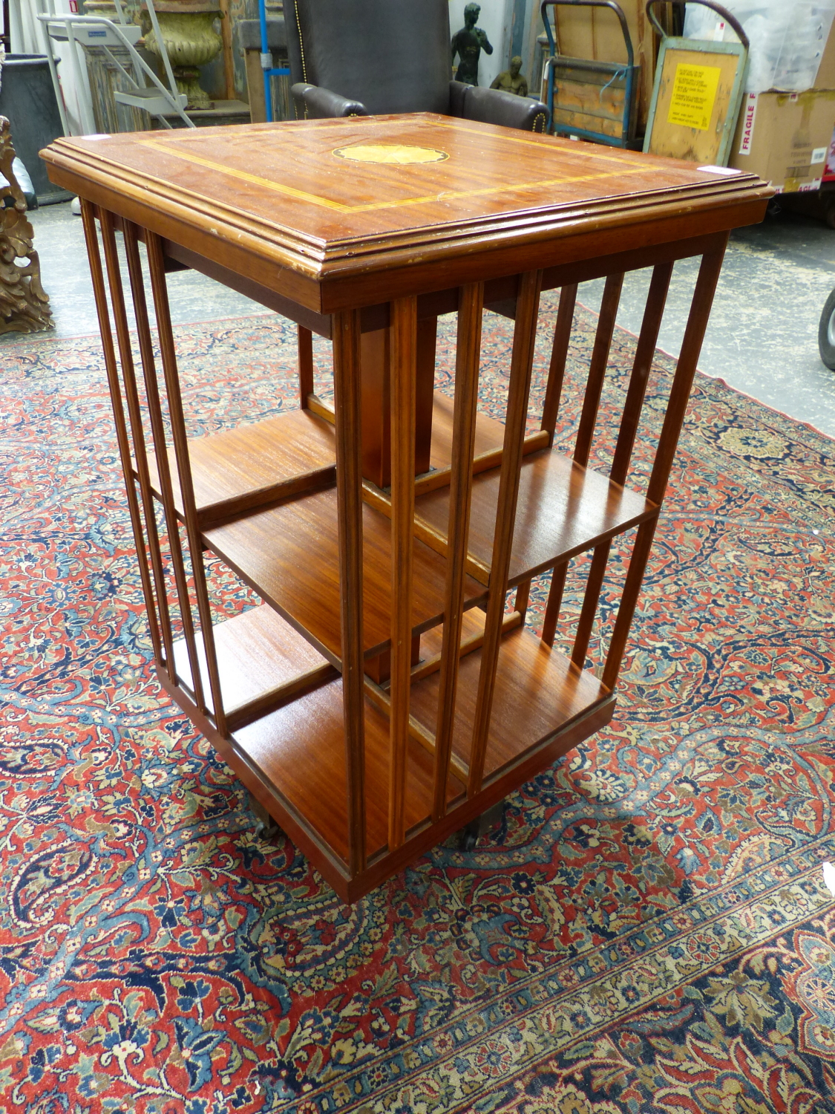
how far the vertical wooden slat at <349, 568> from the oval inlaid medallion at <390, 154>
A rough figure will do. 0.47 m
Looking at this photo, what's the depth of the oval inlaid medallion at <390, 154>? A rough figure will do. 1.14 m
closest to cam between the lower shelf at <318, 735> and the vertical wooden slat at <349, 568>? the vertical wooden slat
